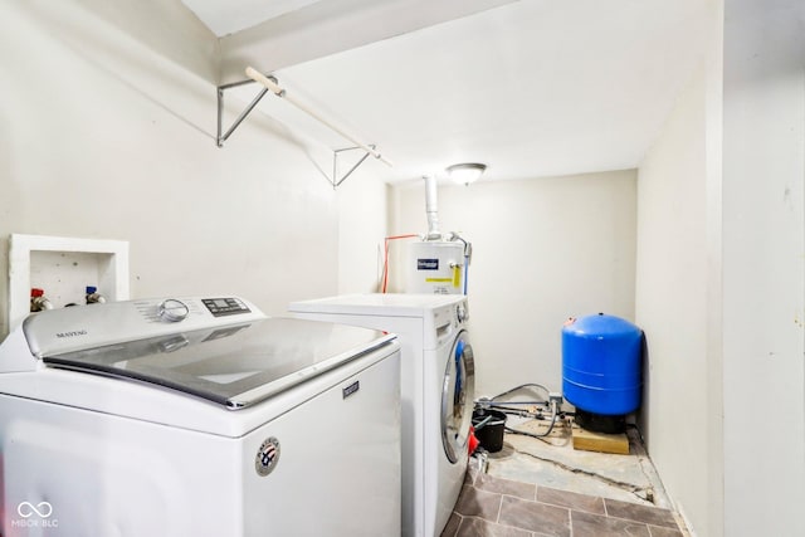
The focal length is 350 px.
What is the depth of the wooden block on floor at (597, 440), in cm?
244.1
